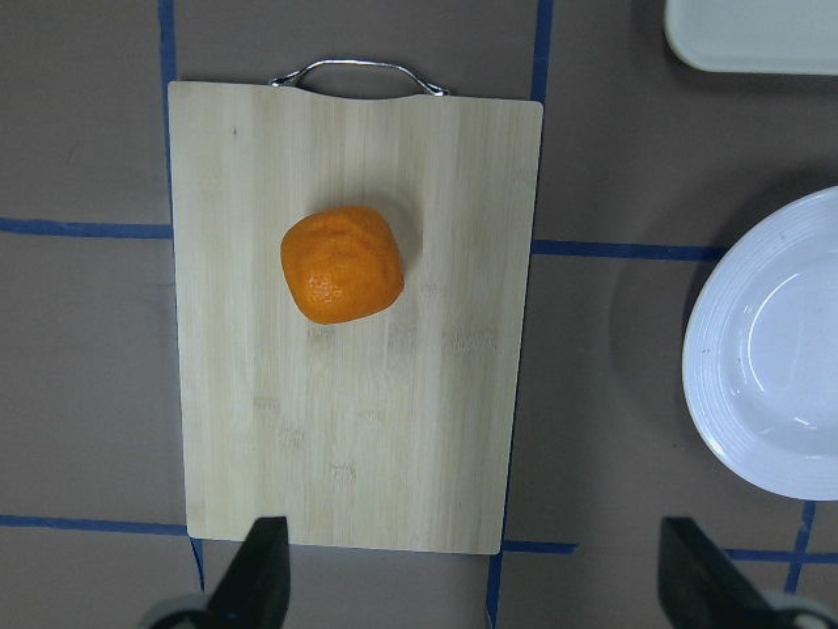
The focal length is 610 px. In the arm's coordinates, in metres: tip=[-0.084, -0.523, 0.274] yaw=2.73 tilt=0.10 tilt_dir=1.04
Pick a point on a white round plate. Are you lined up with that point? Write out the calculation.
White round plate: at (761, 343)
Where the gripper would land: (446, 317)
Gap right in the picture ≈ 0.222 m
Gap up in the picture ≈ -0.024 m
Picture right, in the arm's axes = (cos(yaw), sin(yaw)) = (cos(2.73), sin(2.73)) = (-0.916, 0.400)
Picture up, in the arm's axes = (-sin(yaw), cos(yaw)) = (-0.400, -0.916)
Move = gap right × picture right + gap up × picture up = 0.222 × (-0.916, 0.400) + (-0.024) × (-0.400, -0.916) = (-0.194, 0.111) m
Goal = tip + move = (-0.084, -0.523) + (-0.194, 0.111) = (-0.278, -0.412) m
Length of the move = √((-0.194)² + 0.111²) = 0.224 m
Lined up (within 0.02 m)? 0.224 ≥ 0.02, so no
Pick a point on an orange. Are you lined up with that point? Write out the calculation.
Orange: at (338, 254)
Where the gripper would land: (446, 317)
Gap right in the picture ≈ -0.062 m
Gap up in the picture ≈ 0.053 m
Picture right, in the arm's axes = (cos(yaw), sin(yaw)) = (cos(2.73), sin(2.73)) = (-0.916, 0.400)
Picture up, in the arm's axes = (-sin(yaw), cos(yaw)) = (-0.400, -0.916)
Move = gap right × picture right + gap up × picture up = -0.062 × (-0.916, 0.400) + 0.053 × (-0.400, -0.916) = (0.036, -0.073) m
Goal = tip + move = (-0.084, -0.523) + (0.036, -0.073) = (-0.048, -0.596) m
Length of the move = √(0.036² + (-0.073)²) = 0.081 m
Lined up (within 0.02 m)? 0.081 ≥ 0.02, so no
